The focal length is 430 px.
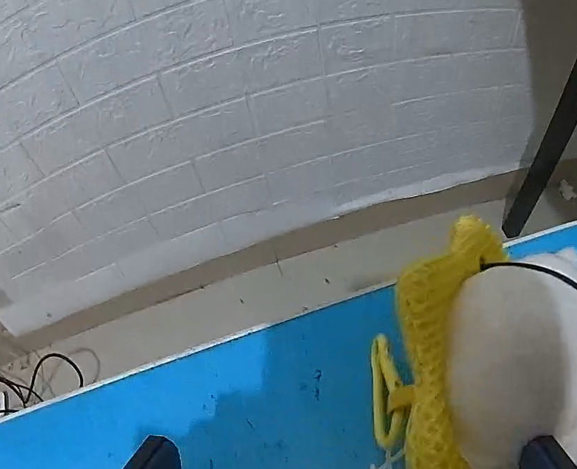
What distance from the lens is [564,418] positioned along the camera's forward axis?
8.4 cm

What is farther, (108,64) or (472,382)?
(108,64)

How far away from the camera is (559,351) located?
3.59 inches

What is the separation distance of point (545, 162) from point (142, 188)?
2.084ft

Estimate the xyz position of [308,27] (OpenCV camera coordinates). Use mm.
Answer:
(16, -248, 471)

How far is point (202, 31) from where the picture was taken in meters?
0.44

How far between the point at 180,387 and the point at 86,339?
754 millimetres

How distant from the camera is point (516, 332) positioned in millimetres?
94

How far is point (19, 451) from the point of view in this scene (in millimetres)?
149

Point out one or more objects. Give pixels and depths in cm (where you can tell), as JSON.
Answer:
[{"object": "yellow clip", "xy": [388, 399]}, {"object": "blue desk", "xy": [261, 384], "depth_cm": 15.2}]

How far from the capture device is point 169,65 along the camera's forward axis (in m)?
0.46

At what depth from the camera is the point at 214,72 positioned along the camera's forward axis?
19.23 inches

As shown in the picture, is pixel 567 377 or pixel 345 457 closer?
pixel 567 377

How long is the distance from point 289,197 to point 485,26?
40.0 cm

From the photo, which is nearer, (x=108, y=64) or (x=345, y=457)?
(x=345, y=457)

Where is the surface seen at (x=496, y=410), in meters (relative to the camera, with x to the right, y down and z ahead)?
(0.049, 0.041, 0.087)

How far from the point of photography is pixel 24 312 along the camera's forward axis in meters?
0.71

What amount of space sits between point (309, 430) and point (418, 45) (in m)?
0.52
